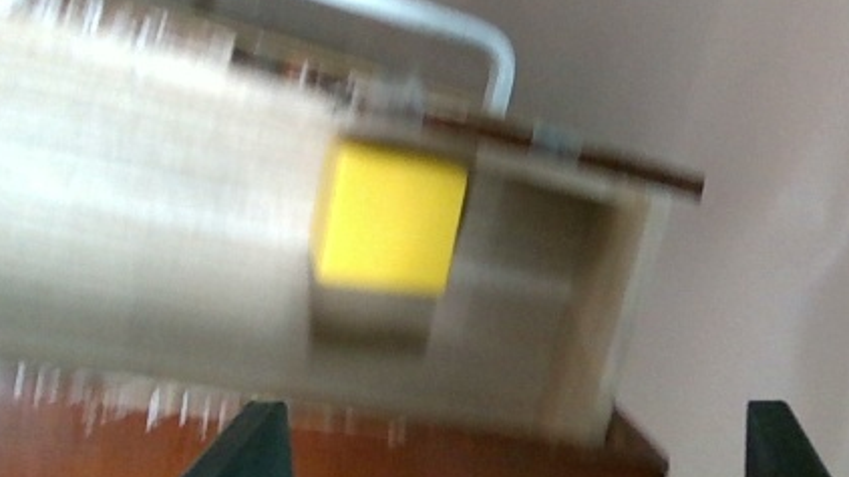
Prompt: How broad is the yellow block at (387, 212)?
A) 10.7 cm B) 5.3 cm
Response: B) 5.3 cm

